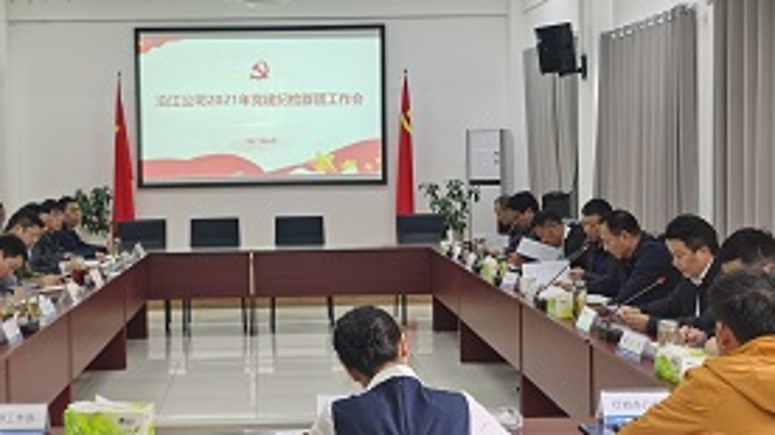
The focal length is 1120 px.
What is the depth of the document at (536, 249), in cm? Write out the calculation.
Endpoints: (517, 246), (562, 256)
True size ≈ 29.1 cm
Size in the image = sqrt((562 - 517)^2 + (256 - 246)^2) = 46 px
Depth = focal length * true size / size in the image = 1120 * 29.1 / 46 = 708.5 cm
